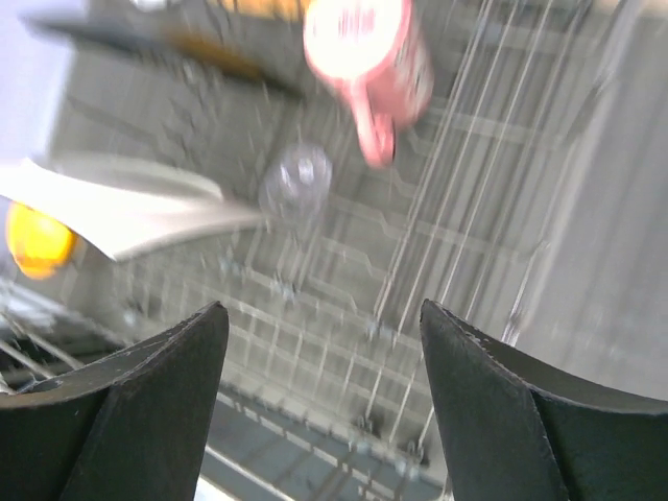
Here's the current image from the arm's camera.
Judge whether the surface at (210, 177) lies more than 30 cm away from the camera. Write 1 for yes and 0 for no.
1

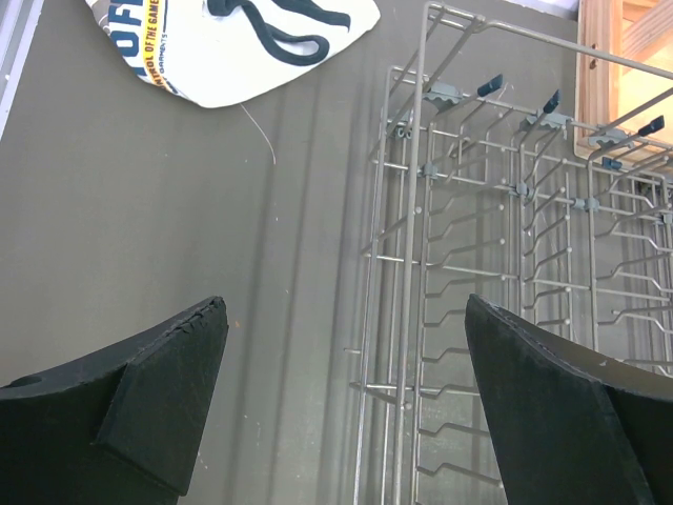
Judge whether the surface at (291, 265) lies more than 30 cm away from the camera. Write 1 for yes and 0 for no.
1

